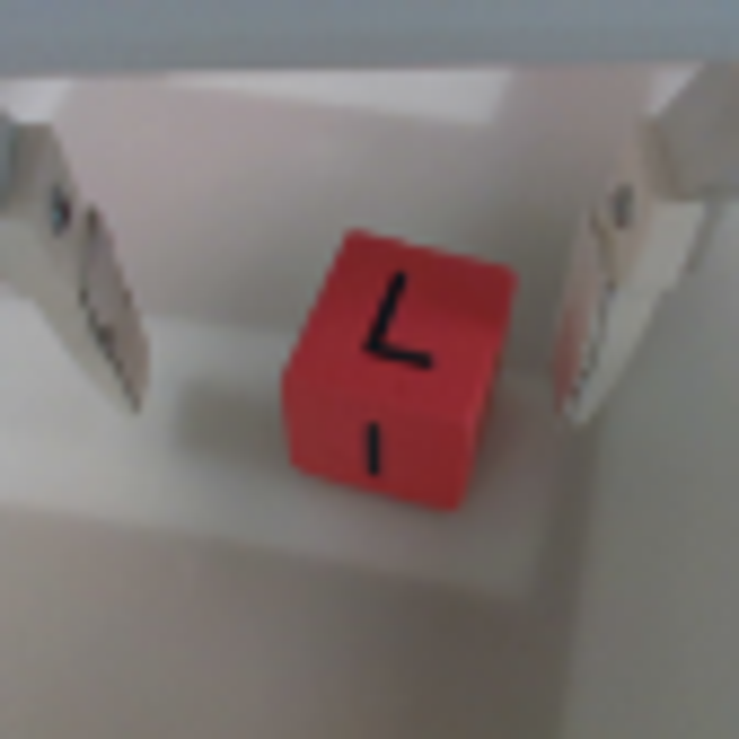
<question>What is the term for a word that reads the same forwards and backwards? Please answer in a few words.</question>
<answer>A palindrome</answer>
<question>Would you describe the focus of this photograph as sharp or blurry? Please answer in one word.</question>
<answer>Blurry</answer>
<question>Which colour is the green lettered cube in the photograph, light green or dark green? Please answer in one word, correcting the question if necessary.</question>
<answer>Red</answer>
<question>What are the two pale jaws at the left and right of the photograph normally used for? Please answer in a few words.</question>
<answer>Gripping and holding objects</answer>
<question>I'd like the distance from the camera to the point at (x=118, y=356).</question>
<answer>Close to 0.172 metres.</answer>
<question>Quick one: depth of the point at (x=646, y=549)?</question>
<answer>About 0.176 metres from the camera.</answer>
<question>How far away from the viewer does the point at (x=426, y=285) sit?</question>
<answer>It's roughly 0.167 metres from the lens.</answer>
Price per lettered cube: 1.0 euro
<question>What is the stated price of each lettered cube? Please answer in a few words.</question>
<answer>1.0 euro</answer>
